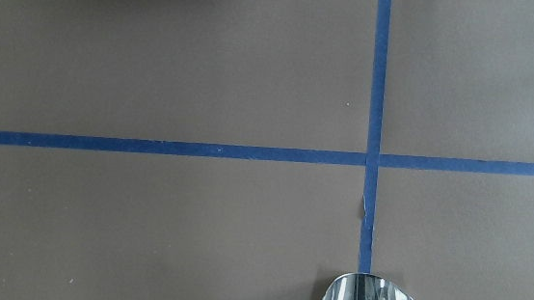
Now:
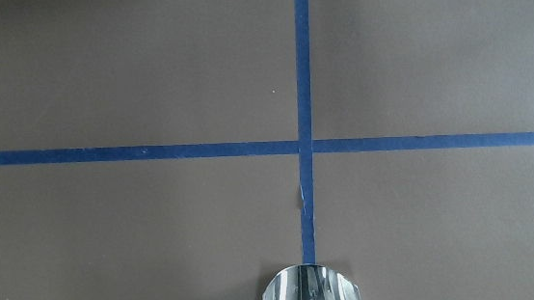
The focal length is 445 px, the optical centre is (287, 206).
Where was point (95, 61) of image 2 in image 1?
[183, 59]
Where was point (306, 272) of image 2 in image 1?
[363, 281]
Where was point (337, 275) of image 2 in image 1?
[395, 286]
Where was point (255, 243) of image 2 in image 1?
[315, 248]
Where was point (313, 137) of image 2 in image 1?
[381, 151]
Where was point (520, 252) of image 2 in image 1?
out of view
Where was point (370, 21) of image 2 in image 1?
[446, 46]
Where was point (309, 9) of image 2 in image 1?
[390, 29]
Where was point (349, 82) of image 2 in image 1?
[420, 102]
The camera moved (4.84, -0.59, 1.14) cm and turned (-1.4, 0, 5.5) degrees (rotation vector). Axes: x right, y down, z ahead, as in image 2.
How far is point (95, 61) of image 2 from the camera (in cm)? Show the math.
Match in image 1: (183, 59)
Lens distortion: small
With the camera's turn undone = (183, 59) rotated by (1.4, 0, -5.5) degrees = (168, 58)
Parallax in x = 168 - 95 = 73 px
Pixels from centre = 168 - 287 = -119 px
Depth = (focal length · move right - pixels from centre · move ahead) / parallax = (445 · 4.84 - (-119) · 1.14) / 73 = (2153.8 - (-135.66)) / 73 = 2289.46 / 73 = 31.4 cm
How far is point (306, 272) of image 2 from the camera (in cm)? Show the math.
Match in image 1: (363, 281)
Lens distortion: small
With the camera's turn undone = (363, 281) rotated by (1.4, 0, -5.5) degrees = (369, 262)
Parallax in x = 369 - 306 = 63 px
Pixels from centre = 369 - 287 = 82 px
Depth = (focal length · move right - pixels from centre · move ahead) / parallax = (445 · 4.84 - 82 · 1.14) / 63 = (2153.8 - 93.48) / 63 = 2060.32 / 63 = 32.7 cm
